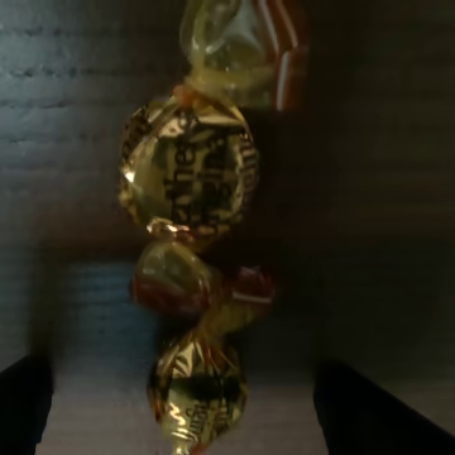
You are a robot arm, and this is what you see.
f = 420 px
**In the image, to point at the gold-wrapped candy @ (191,157), up or down for the end effector?**
up

